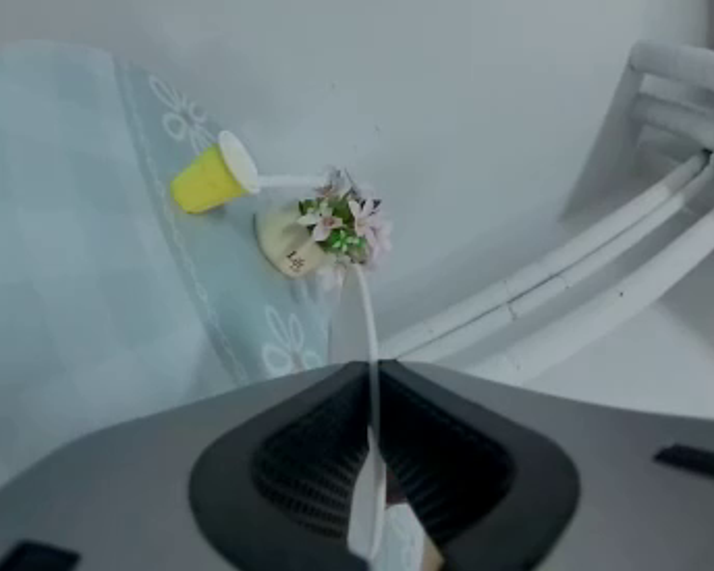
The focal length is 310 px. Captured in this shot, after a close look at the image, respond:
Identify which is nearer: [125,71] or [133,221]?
[133,221]

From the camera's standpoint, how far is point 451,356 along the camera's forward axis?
2.453 ft

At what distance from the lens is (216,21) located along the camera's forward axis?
1.608 ft

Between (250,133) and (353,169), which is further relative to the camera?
(353,169)

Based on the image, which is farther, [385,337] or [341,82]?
[385,337]

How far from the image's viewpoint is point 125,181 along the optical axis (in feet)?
0.732

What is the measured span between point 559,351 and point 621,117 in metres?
0.946

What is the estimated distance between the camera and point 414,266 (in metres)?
1.069

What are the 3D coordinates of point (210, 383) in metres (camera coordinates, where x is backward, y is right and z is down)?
(-0.247, -0.118, 0.083)

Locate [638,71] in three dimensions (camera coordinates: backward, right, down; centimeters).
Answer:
(-71.6, 103.1, -70.5)

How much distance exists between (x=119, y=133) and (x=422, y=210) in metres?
0.828

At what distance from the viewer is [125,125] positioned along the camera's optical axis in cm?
23.6

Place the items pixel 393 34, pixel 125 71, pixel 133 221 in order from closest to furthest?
pixel 133 221
pixel 125 71
pixel 393 34

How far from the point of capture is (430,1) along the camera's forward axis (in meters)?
0.536

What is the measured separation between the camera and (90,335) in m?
0.157

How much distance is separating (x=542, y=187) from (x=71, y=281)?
3.980 ft

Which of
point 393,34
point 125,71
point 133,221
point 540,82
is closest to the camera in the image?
point 133,221

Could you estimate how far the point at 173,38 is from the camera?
0.490m

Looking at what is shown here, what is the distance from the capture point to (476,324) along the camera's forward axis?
0.756 m

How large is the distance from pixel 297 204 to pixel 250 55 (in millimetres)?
423

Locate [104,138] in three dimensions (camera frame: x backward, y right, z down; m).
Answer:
(-0.207, -0.220, -0.115)

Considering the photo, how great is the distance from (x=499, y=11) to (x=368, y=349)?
3.020 ft

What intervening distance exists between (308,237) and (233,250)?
118 millimetres
